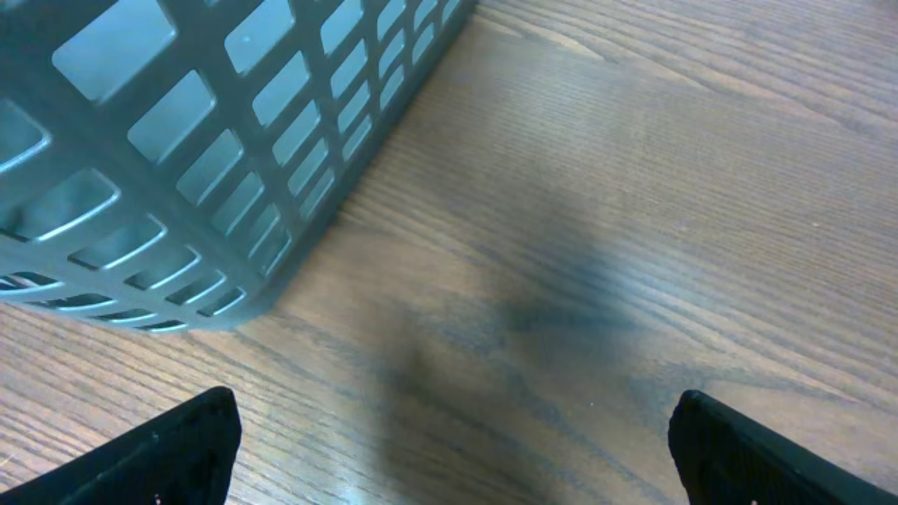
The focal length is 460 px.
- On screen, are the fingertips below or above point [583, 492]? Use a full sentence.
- In the photo, the fingertips are above point [583, 492].
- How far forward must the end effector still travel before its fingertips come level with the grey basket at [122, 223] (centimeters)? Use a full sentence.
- To be level with the grey basket at [122, 223], the gripper must still advance 3.4 cm.
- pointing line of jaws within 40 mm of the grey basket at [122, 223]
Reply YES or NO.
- NO
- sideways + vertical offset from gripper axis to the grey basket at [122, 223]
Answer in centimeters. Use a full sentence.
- The in-plane displacement from the gripper axis to the grey basket at [122, 223] amounts to 8.1 cm left and 2.9 cm up.
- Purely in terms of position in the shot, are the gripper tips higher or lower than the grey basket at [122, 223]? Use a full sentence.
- In the shot, the gripper tips appear lower than the grey basket at [122, 223].
